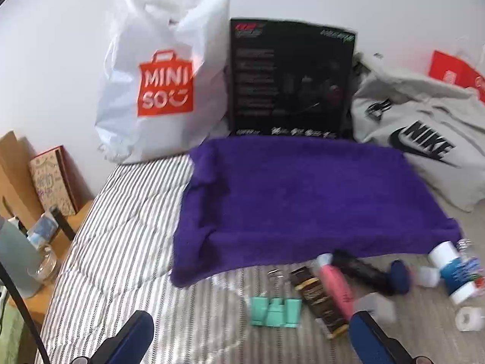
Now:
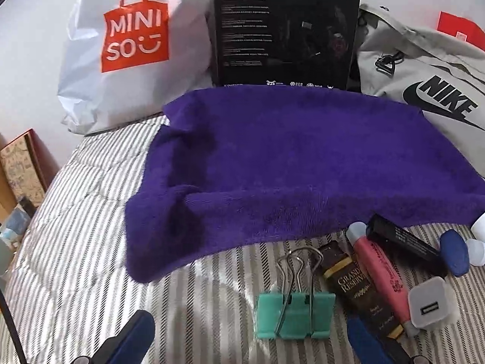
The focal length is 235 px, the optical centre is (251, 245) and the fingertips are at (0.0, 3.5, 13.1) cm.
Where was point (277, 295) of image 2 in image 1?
[264, 298]
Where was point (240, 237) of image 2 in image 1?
[244, 261]
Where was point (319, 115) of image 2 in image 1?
[313, 164]
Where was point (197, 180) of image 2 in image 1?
[216, 221]
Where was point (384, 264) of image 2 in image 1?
[339, 283]
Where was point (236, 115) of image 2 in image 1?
[246, 163]
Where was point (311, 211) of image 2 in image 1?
[295, 246]
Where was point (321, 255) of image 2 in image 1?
[296, 275]
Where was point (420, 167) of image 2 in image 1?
[392, 207]
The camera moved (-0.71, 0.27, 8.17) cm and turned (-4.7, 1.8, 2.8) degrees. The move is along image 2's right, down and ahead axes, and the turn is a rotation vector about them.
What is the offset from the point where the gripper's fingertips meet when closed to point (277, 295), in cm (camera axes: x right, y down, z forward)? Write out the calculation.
Same point in image 1: (264, 298)
Lens distortion: small
Without the rotation = (264, 298) rotated by (4.7, -1.8, -2.8) degrees = (259, 278)
Shift in x = 259 - 277 = -18 px
Pixels from centre = 259 - 251 = 8 px
Depth = (focal length × move right - pixels from centre × move ahead) / shift = (235 × (-0.71) - 8 × 8.17) / (-18) = (-166.85 - 65.36) / (-18) = -232.21 / (-18) = 12.9 cm
Right of the camera = (x - centre x) × depth / focal length = (277 - 251) × 12.9 / 235 = 1.4 cm
Down from the camera = (y - centre y) × depth / focal length = (295 - 245) × 12.9 / 235 = 2.7 cm
From the fingertips = (right, down, depth) - fingertips = (1.4, 2.7, 12.9) - (0.0, 3.5, 13.1) = (1.4, -0.8, -0.2) cm
Is that point where the fingertips would close? yes
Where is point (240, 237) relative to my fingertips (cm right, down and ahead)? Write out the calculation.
Same point in image 1: (244, 261)
Lens distortion: small
Without the rotation = (244, 261) rotated by (4.7, -1.8, -2.8) degrees = (237, 242)
Shift in y = 242 - 237 = 5 px, too small to triangulate
Depth ≈ 15.0 cm
Right of the camera = (x - centre x) × depth / focal length = (240 - 251) × 15.0 / 235 = -0.7 cm
Down from the camera = (y - centre y) × depth / focal length = (237 - 245) × 15.0 / 235 = -0.5 cm
From the fingertips = (right, down, depth) - fingertips = (-0.7, -0.5, 15.0) - (0.0, 3.5, 13.1) = (-0.7, -4.0, 1.9) cm
Is that point where the fingertips would close? no
